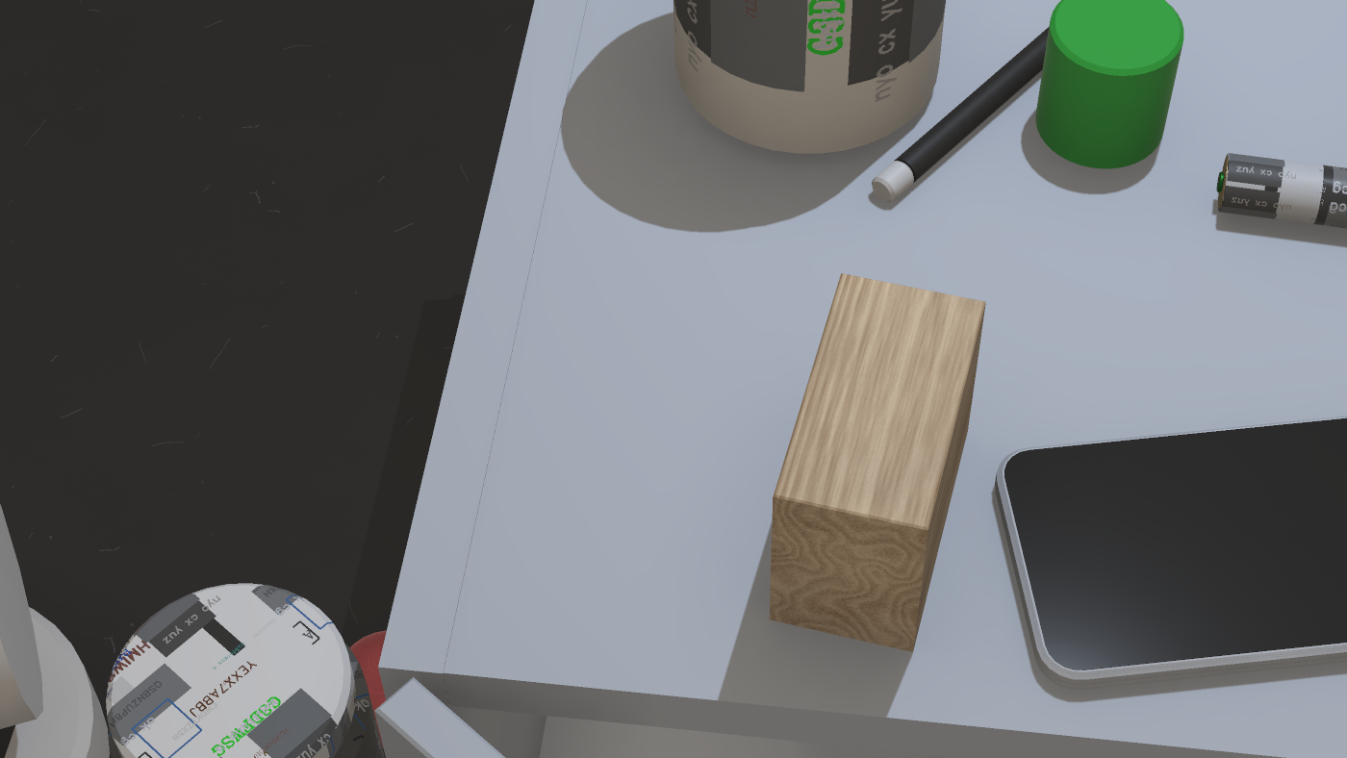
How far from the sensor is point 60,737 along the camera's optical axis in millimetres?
807

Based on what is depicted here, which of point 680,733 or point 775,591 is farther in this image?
point 680,733

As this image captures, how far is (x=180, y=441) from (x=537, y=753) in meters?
0.22

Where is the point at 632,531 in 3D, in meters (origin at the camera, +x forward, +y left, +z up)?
(0.640, 0.011, -0.043)

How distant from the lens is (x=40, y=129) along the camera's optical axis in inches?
40.86

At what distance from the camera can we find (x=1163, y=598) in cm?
61.3

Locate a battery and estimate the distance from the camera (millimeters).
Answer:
[1283,190], 692 millimeters

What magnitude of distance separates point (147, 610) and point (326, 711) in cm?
22.1

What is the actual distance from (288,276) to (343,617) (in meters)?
0.18

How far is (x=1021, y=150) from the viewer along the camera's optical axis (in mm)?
726

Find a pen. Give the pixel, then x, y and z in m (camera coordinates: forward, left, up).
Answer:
[961,121], at (0.722, -0.091, 0.081)

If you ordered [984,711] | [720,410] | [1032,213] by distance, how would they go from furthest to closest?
[1032,213] > [720,410] > [984,711]

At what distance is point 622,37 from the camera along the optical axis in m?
0.76

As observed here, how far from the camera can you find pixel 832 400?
59.2cm

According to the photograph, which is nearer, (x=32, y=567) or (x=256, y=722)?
(x=256, y=722)

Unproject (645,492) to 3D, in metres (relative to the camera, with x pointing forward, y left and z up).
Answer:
(0.647, 0.008, -0.032)

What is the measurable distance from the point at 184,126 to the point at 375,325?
15.2cm

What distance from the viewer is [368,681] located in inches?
31.95

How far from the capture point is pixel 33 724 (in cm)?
81.0
